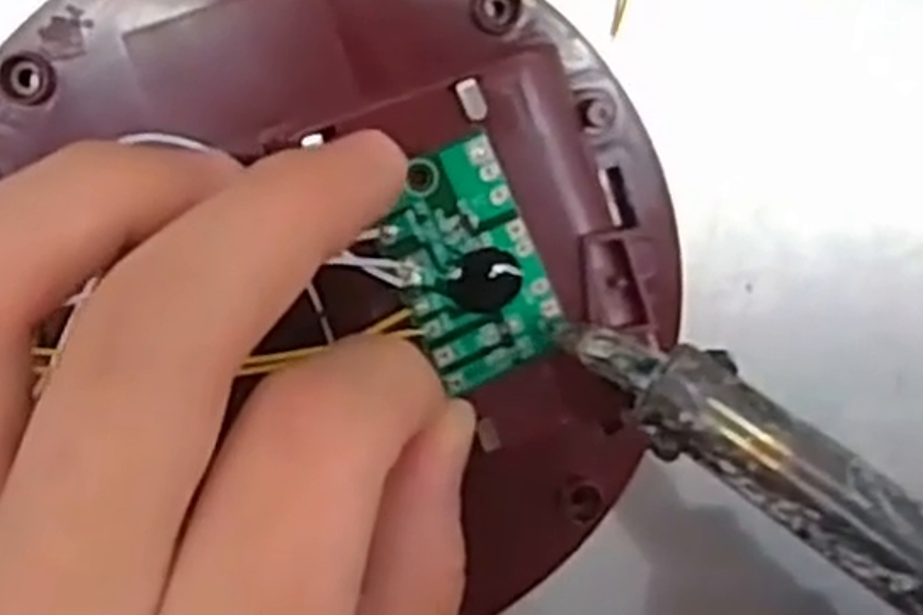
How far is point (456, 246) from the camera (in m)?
0.173
